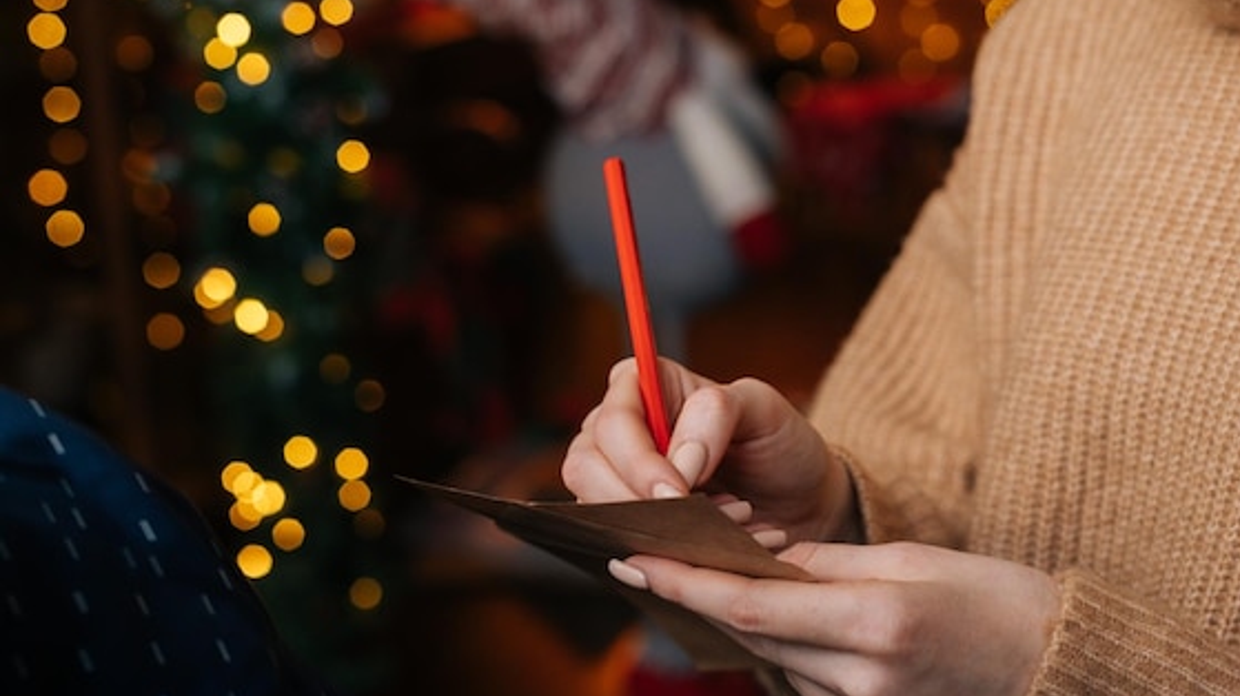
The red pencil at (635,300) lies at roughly 97.3 cm from the camera.
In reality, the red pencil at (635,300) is 0.7 cm wide.
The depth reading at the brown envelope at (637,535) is 92.8 cm.
